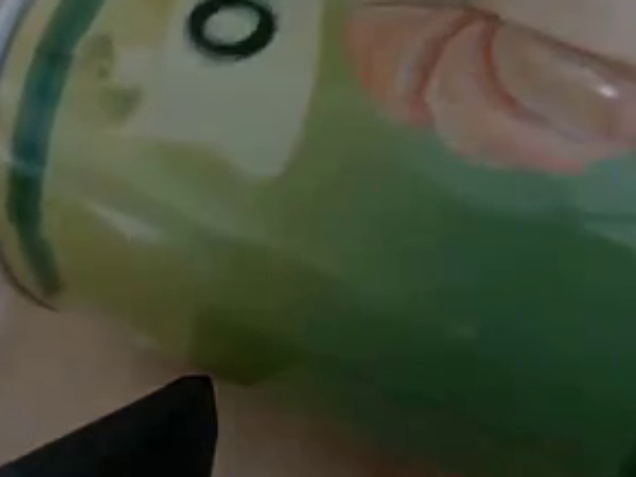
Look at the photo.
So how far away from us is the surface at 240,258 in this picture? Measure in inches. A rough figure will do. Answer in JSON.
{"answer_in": 3}
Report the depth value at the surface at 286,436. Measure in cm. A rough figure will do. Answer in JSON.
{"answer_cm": 13}
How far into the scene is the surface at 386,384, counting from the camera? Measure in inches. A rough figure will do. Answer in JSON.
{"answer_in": 3}
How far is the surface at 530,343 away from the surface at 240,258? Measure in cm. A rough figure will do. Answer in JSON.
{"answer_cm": 4}
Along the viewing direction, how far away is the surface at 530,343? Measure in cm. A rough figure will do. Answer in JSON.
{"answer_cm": 8}
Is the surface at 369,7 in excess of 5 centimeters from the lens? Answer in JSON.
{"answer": true}
